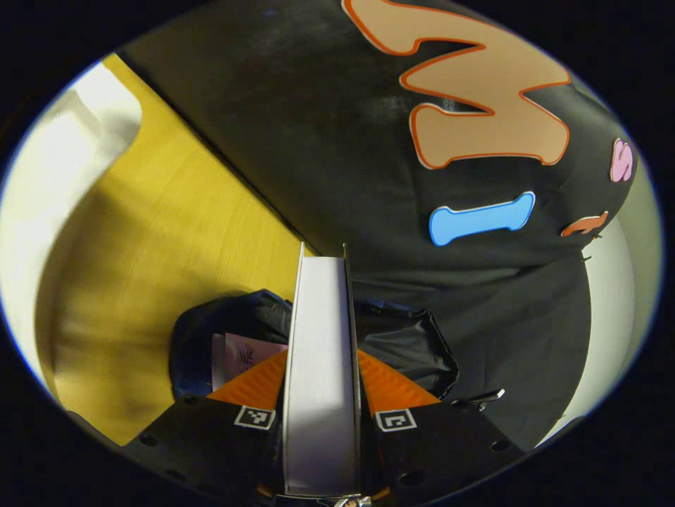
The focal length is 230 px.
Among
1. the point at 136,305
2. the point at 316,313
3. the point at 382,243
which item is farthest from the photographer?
the point at 382,243

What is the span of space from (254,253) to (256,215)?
0.084 meters

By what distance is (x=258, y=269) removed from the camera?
0.423 m

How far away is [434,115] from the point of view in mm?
206

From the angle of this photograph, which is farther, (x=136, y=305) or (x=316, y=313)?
(x=136, y=305)

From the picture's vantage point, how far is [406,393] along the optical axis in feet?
0.266

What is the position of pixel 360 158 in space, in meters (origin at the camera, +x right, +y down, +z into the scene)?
(0.034, -0.152, 0.292)

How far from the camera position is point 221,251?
0.340 m

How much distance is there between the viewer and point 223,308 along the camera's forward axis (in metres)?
0.263

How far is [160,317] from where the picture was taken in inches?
8.52

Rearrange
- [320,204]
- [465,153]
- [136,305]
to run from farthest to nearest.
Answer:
1. [320,204]
2. [465,153]
3. [136,305]

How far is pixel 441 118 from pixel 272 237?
0.404 meters

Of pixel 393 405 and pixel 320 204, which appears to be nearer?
pixel 393 405

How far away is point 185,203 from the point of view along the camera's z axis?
0.274 metres

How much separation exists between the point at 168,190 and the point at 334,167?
249 mm

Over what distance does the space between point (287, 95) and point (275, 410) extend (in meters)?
0.311

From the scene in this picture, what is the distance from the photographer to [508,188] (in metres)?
0.306

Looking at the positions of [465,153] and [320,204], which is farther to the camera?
[320,204]

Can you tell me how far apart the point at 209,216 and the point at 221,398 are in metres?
0.325

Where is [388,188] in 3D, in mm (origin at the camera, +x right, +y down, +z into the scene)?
(83, -120, 345)

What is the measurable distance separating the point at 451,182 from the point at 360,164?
0.155 meters

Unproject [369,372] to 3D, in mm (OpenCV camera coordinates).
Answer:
(18, 72, 103)

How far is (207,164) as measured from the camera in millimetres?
299
